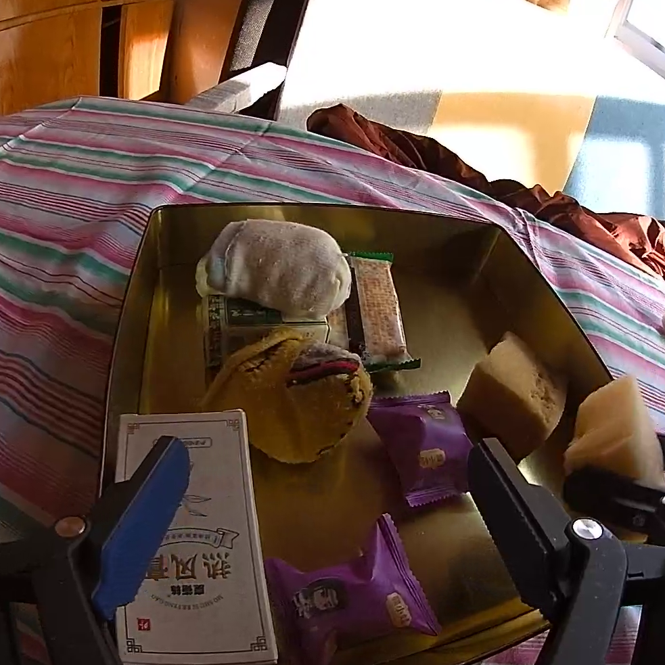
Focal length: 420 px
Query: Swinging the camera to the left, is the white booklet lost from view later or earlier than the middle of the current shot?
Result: Later
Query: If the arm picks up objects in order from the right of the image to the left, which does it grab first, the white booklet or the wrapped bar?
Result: The wrapped bar
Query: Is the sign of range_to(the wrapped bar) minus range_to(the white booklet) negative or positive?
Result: Positive
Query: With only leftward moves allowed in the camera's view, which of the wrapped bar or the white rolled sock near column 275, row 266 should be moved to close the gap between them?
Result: The wrapped bar
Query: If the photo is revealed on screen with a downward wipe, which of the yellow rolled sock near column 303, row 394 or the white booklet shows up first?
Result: The yellow rolled sock
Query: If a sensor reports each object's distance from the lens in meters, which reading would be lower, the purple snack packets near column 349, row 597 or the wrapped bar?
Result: The purple snack packets
